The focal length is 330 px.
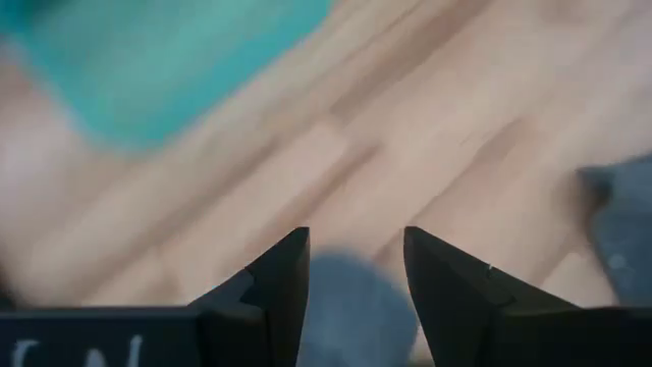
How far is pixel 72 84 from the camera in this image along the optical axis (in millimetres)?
302

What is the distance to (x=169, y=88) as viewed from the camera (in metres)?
0.31

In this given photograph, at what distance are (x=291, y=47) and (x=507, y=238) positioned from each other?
0.972 feet

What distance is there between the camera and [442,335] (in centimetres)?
7.9

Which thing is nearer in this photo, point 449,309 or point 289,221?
point 449,309

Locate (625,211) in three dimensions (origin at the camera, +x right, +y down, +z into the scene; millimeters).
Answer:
(288, 24, 318)

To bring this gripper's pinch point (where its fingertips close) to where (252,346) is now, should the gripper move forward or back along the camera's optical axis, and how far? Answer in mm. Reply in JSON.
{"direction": "back", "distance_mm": 57}

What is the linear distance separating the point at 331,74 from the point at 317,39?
0.04 meters

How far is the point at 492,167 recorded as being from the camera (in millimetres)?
346

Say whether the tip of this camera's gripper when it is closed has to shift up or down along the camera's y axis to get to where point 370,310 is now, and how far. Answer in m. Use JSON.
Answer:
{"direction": "down", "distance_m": 0.096}

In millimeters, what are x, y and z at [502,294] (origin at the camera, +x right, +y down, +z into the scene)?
(33, 20, 62)

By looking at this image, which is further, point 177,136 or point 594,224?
point 594,224

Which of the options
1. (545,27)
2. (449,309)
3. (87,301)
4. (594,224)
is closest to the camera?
(449,309)

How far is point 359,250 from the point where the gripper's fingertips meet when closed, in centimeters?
21.5

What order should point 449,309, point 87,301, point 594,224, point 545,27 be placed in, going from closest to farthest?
point 449,309, point 87,301, point 594,224, point 545,27

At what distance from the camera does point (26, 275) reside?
0.922 ft

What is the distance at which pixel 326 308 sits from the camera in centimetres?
30.3

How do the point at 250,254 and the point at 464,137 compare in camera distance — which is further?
the point at 464,137

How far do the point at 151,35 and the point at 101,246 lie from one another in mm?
202

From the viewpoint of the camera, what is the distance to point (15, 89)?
296mm

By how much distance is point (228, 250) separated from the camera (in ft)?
1.00

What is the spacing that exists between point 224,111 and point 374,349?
0.26 metres

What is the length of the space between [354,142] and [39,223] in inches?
11.55

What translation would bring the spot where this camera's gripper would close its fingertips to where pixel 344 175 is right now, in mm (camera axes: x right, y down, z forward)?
(6, -30, 216)

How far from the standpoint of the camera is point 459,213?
33.6cm

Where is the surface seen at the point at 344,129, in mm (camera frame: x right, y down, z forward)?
(16, -57, 331)

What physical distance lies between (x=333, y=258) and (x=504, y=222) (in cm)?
18.3
